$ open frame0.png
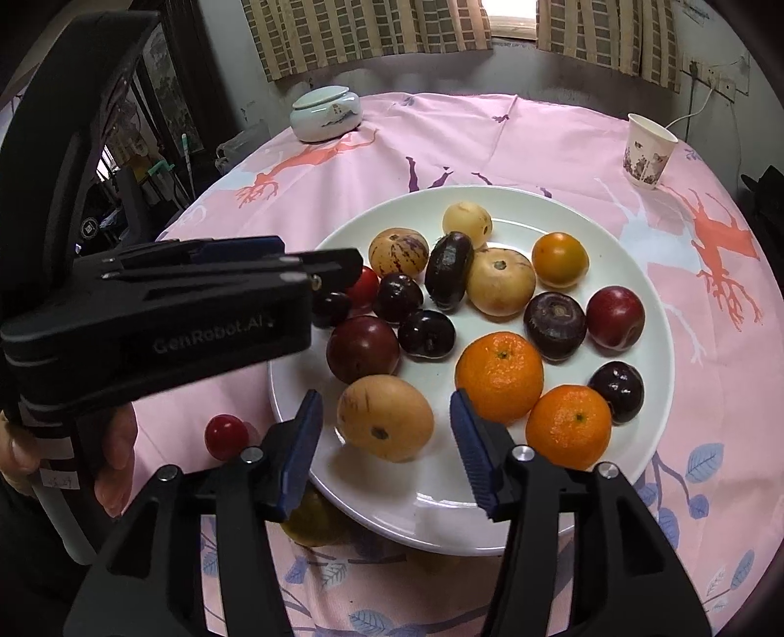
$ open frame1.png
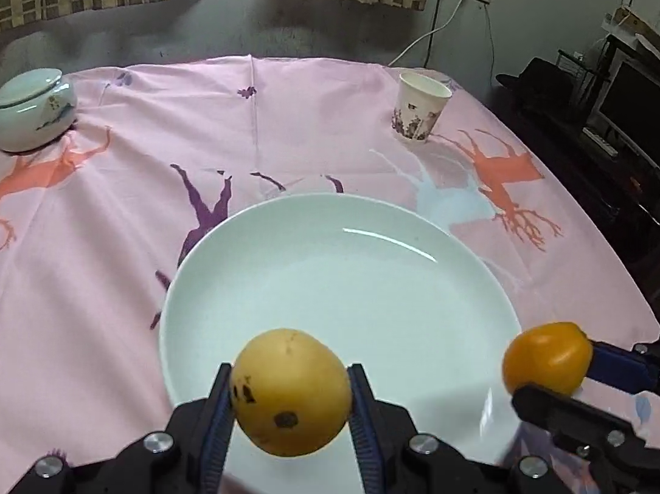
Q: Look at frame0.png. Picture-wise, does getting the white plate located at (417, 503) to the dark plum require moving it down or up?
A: up
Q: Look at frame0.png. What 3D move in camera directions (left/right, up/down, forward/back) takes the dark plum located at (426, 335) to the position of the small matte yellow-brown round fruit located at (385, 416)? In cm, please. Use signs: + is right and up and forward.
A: [-2.2, -3.2, -4.5]
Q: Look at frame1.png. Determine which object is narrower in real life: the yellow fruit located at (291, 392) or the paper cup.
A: yellow fruit
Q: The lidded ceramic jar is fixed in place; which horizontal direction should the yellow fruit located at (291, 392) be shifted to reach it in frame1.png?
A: left
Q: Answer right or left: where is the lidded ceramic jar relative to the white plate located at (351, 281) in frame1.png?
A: left
